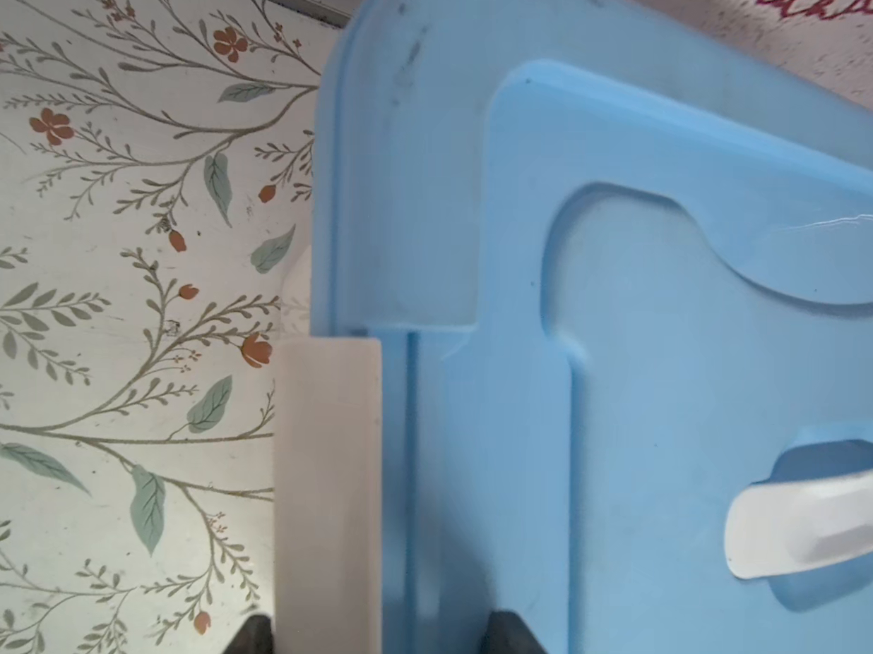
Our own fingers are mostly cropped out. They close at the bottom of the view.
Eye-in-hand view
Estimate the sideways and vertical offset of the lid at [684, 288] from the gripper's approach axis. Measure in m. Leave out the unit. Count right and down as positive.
0.079, -0.050

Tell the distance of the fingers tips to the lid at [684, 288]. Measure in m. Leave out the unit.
0.109

